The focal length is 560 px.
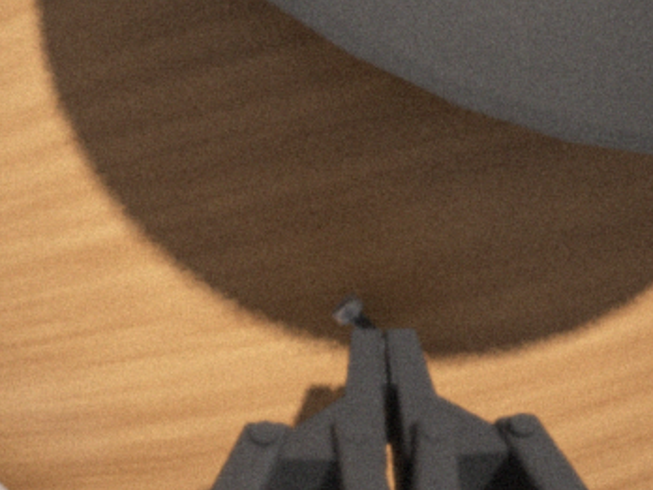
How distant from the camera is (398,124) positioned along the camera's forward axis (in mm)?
124

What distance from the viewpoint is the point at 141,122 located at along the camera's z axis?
124 mm

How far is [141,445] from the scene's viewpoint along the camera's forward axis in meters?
0.147

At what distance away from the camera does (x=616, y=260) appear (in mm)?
131

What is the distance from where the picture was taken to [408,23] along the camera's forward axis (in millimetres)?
84

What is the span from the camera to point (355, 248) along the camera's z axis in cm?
13.1

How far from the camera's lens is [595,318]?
0.443 ft
